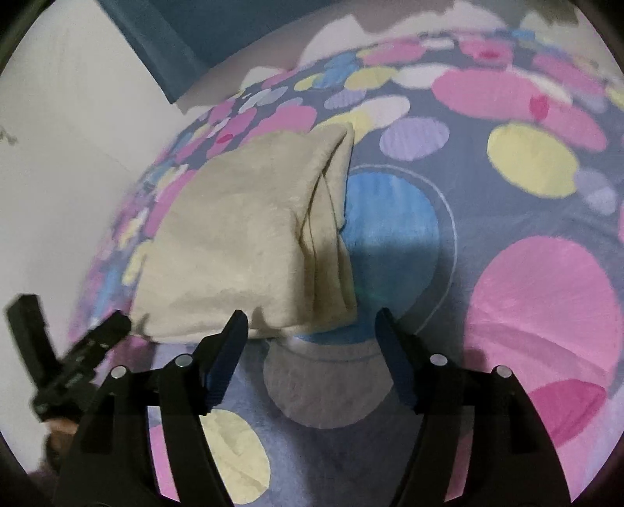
(1) Guess how far point (351,355) is from the lens.
Solution: Approximately 0.124 m.
(2) the depth at point (362,74)?
Solution: Approximately 0.360 m.
(3) Which one is closer up, point (281,239) or point (428,311)?
Solution: Point (428,311).
(4) Farther one, point (252,304) or point (355,161)?
Solution: Point (355,161).
(5) How far are point (355,161) and point (351,355) from each other?
Solution: Approximately 0.179 m.
(6) If you measured straight from point (296,113) to point (252,304) with a ruler, what would you get?
Solution: Approximately 0.362 m.
